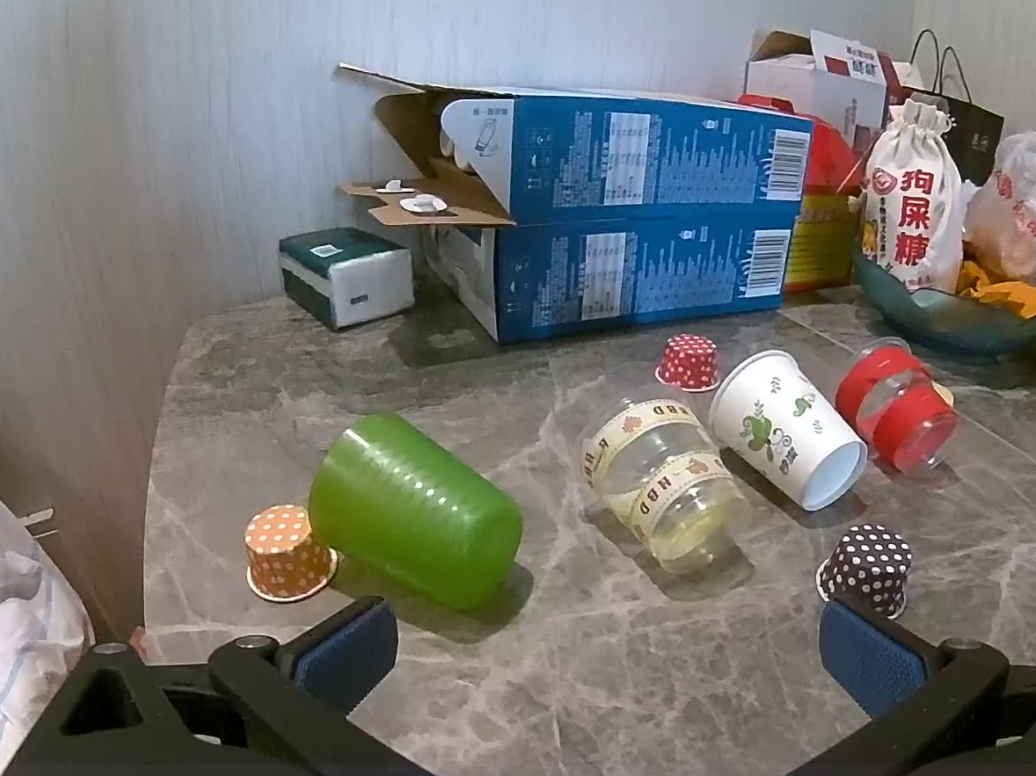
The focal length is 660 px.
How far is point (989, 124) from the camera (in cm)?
82.8
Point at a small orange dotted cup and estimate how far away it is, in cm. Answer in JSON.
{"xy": [287, 564], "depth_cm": 28.0}
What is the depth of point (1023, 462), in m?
0.434
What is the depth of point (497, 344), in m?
0.535
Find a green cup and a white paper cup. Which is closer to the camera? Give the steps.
Green cup: pixel (394, 501), depth ≈ 26.8 cm
White paper cup: pixel (770, 413), depth ≈ 36.4 cm
Depths: 26.8 < 36.4
Closer: green cup
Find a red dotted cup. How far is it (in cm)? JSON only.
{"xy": [687, 366], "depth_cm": 48.2}
